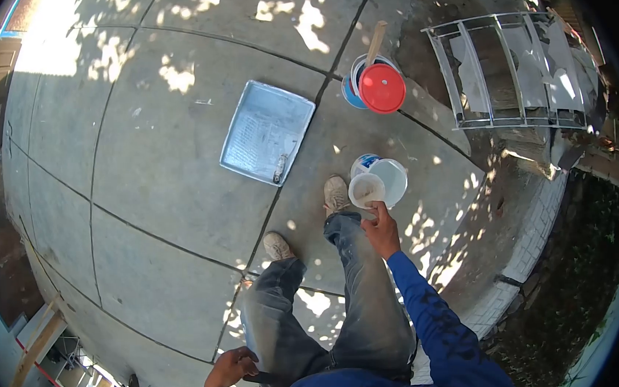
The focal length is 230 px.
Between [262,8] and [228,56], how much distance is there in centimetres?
26.6

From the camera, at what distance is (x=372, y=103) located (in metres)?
0.70

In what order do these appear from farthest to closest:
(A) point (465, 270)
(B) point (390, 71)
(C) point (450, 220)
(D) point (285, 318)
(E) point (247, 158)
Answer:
(A) point (465, 270) → (C) point (450, 220) → (E) point (247, 158) → (B) point (390, 71) → (D) point (285, 318)

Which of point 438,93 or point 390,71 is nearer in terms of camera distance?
point 390,71

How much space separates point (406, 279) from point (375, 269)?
0.379ft

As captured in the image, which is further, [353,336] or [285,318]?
[285,318]

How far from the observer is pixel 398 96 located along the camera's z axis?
70.0 cm

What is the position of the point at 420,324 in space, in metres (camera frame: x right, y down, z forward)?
(0.228, 0.258, 0.359)

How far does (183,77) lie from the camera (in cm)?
75.1

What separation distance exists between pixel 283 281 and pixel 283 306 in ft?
0.62

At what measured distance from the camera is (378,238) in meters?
0.50

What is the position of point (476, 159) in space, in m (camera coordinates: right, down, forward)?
(0.931, -0.200, 0.997)

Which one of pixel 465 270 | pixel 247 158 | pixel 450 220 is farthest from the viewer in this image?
pixel 465 270

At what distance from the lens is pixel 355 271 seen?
0.57 m

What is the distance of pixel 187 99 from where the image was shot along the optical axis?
0.78 m

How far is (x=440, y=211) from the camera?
105.6 centimetres

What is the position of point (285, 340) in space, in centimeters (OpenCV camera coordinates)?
(-5.7, 37.3, 48.8)

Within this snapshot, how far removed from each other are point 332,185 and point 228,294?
0.79m

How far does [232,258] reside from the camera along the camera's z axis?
993mm

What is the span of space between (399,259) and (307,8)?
97.8 cm

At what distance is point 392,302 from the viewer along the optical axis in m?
0.48

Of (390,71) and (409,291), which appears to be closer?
(409,291)

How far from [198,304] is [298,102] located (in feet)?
3.88
